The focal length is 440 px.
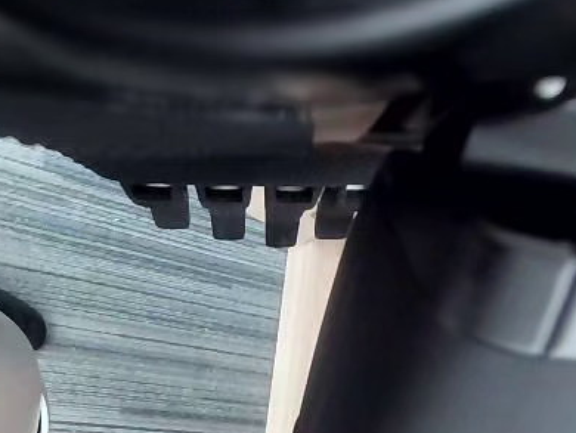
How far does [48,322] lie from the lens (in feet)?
1.702

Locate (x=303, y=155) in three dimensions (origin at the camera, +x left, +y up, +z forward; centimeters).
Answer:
(-0.2, 0.8, 6.5)

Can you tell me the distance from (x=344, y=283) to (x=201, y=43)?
0.034 m

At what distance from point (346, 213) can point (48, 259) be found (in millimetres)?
534

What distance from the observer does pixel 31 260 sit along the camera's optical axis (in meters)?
0.529

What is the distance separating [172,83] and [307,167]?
2.9 cm

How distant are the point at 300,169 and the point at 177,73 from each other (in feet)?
0.097

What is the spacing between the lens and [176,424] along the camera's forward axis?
0.559 metres

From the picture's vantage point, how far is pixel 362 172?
0.231 feet

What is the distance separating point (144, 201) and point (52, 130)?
5.8 centimetres

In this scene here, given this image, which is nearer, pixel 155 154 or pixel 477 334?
pixel 477 334

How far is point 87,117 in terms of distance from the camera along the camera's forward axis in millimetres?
53

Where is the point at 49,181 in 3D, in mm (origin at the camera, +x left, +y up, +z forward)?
(307, 45, 565)

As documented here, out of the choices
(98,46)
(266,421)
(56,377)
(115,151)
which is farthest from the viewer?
(266,421)

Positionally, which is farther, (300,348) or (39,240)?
(300,348)

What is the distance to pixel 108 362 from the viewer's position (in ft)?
1.768

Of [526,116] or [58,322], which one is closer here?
[526,116]

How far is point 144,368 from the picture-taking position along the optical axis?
0.558 meters

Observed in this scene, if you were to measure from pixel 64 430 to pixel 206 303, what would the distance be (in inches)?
9.59

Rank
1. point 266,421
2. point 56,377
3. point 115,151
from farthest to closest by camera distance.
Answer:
point 266,421
point 56,377
point 115,151

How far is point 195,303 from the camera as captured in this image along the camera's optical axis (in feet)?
2.020

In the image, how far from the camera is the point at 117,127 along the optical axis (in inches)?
2.19

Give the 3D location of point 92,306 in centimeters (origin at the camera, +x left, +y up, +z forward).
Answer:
(25.4, -11.6, 54.8)
